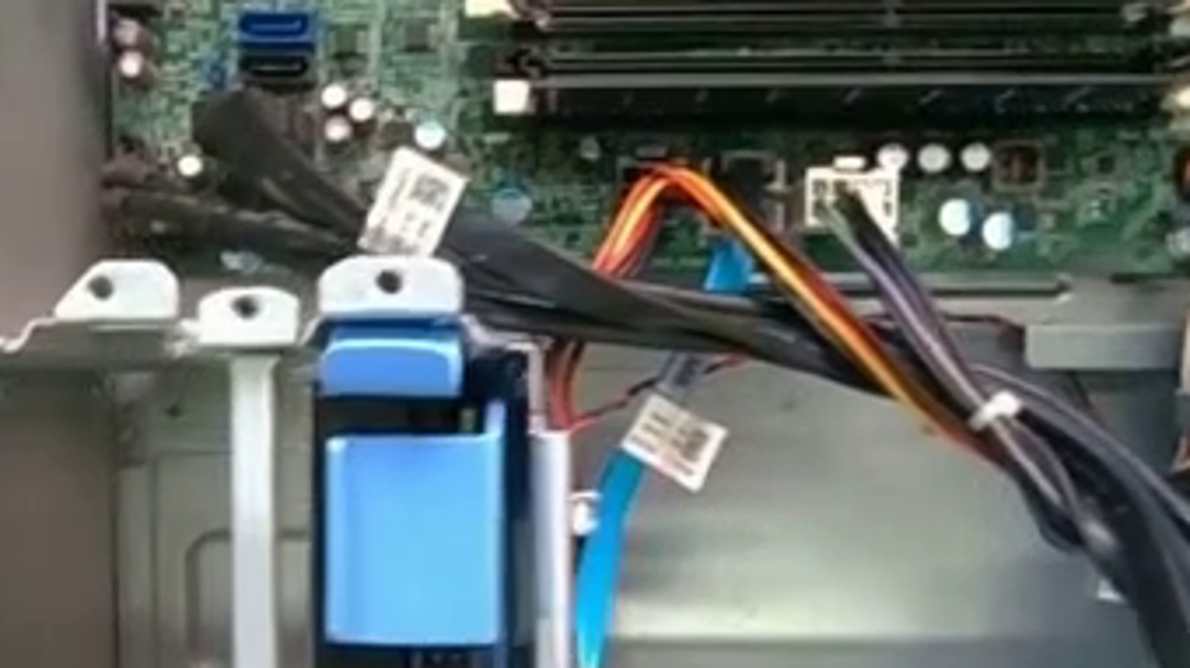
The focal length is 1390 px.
Wider than 60 mm? I mean the blue plastic latch near column 414, row 498.
a) Yes
b) No
Answer: b
What distance is the blue plastic latch near column 414, row 498 from the camera at?
a) 481 mm
b) 172 mm
c) 287 mm
Answer: b
